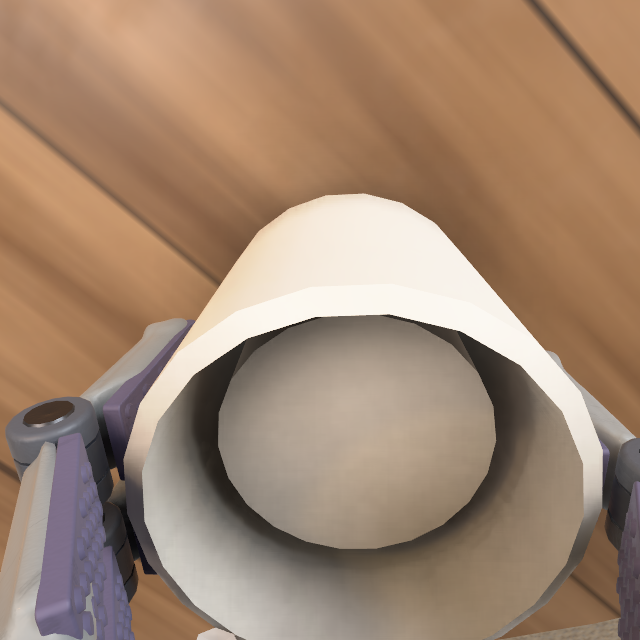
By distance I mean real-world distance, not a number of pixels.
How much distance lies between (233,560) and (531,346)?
0.08 m

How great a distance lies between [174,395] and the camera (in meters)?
0.08

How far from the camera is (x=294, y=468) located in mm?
107

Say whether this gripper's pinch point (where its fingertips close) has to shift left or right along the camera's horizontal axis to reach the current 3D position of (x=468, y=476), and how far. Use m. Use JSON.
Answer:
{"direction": "right", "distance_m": 0.024}

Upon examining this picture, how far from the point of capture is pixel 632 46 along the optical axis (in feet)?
0.50

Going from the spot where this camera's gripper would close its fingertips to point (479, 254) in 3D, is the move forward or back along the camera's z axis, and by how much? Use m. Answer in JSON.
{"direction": "forward", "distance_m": 0.048}

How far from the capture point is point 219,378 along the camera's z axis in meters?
0.14

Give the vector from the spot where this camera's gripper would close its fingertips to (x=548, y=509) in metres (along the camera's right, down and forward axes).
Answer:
(0.035, 0.014, -0.038)

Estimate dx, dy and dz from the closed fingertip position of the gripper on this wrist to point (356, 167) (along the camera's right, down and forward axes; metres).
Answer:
(0.004, -0.077, 0.039)

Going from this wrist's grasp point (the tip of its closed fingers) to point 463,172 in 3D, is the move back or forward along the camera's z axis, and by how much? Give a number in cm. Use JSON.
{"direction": "forward", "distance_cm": 3.9}

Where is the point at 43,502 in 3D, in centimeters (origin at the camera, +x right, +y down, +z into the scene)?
(-3.9, 2.6, 6.8)

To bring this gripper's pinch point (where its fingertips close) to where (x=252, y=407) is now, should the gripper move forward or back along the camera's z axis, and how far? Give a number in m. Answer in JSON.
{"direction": "back", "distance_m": 0.029}

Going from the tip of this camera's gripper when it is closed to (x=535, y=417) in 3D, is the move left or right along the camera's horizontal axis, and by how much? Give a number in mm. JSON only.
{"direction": "right", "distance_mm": 35}

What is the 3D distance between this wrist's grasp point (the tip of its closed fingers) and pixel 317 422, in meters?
0.03

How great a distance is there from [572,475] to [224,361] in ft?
0.31

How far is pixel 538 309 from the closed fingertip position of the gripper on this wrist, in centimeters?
9.7

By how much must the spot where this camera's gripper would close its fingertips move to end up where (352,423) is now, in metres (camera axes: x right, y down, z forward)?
(-0.002, -0.001, -0.029)

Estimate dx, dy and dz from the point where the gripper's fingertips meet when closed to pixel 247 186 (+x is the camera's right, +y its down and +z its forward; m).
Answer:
(-0.035, -0.071, 0.043)

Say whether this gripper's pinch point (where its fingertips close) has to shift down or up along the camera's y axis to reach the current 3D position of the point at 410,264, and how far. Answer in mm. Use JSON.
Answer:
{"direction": "up", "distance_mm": 32}

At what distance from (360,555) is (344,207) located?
92 mm
